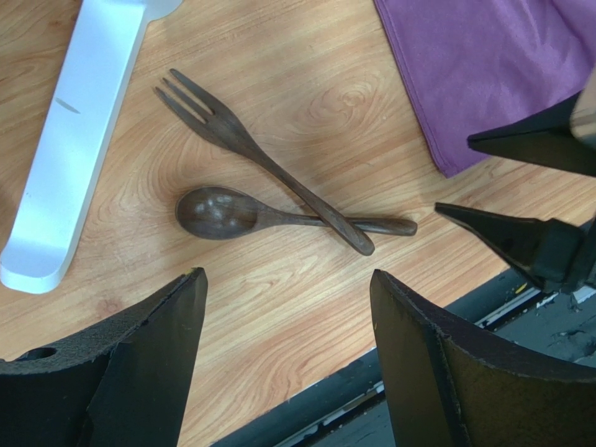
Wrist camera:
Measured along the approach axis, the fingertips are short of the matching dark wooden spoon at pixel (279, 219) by 8.8 centimeters.
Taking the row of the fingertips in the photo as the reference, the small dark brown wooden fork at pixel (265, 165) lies above it.
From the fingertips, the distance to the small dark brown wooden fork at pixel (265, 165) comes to 11.7 centimeters.
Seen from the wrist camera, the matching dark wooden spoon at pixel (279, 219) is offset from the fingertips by 0.7 centimeters to the left.
